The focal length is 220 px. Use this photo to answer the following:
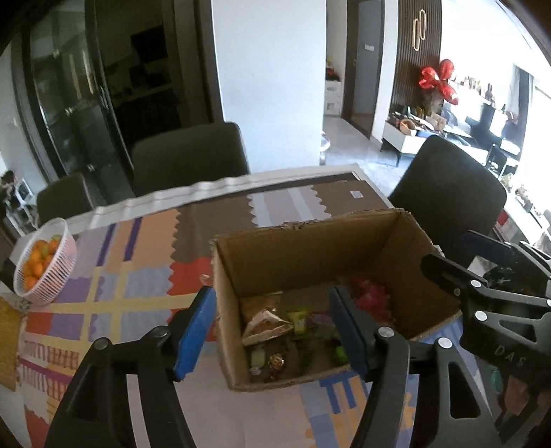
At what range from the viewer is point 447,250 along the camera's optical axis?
562mm

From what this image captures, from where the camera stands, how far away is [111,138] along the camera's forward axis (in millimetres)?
1089

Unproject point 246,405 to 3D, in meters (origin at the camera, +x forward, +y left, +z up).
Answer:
(0.209, 0.037, -0.237)

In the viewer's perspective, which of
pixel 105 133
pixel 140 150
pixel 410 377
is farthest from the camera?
pixel 105 133

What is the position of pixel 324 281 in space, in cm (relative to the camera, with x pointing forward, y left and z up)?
(32.3, -7.6, -8.8)

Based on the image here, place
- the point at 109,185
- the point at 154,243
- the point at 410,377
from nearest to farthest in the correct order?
the point at 410,377, the point at 154,243, the point at 109,185

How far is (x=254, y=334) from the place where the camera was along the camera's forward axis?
249 millimetres

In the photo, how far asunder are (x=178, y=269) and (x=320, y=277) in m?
0.25

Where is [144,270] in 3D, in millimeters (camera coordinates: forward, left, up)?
(363, 258, -89)

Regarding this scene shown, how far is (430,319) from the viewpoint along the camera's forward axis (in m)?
0.20

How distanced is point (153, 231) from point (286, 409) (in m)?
0.44

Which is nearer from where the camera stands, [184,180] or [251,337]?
[251,337]

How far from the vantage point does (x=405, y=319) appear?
0.25 m

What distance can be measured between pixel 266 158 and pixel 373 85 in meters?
2.41

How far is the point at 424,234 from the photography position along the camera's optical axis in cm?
21.1

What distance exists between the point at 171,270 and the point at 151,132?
3.04 metres

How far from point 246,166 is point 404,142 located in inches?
76.33

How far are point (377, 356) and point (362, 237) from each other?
213 millimetres

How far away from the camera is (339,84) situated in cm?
279.6

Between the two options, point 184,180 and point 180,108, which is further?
point 180,108

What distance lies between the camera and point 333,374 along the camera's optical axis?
125mm

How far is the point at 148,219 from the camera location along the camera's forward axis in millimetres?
465

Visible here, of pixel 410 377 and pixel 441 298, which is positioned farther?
pixel 410 377
